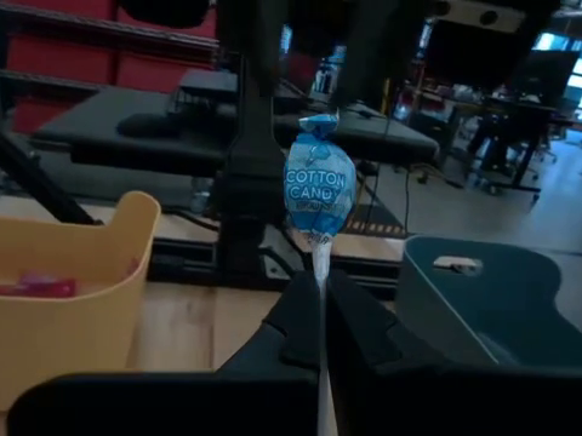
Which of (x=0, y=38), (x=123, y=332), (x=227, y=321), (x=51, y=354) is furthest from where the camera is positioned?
(x=0, y=38)

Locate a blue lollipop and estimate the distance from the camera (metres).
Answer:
(317,182), 0.101 metres

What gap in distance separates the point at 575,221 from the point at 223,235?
439.7cm

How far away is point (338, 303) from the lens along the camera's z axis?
83 millimetres

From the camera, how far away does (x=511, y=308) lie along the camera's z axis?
0.46 m

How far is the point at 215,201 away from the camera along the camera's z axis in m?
0.44

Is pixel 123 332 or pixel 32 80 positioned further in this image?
pixel 32 80

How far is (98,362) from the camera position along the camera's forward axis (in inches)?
10.72

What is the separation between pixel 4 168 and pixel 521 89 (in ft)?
15.44

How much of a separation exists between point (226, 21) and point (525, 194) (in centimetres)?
489.6

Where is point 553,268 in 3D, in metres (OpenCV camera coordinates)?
(0.279, 0.054, 0.429)

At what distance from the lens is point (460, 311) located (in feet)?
1.52

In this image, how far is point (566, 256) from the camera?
303.7 centimetres

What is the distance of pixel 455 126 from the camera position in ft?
14.70

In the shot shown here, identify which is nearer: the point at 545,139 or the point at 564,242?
the point at 564,242

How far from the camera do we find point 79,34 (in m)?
1.98

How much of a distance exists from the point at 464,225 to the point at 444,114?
1.80 m

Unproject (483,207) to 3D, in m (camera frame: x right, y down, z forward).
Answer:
(1.787, -0.096, 3.742)
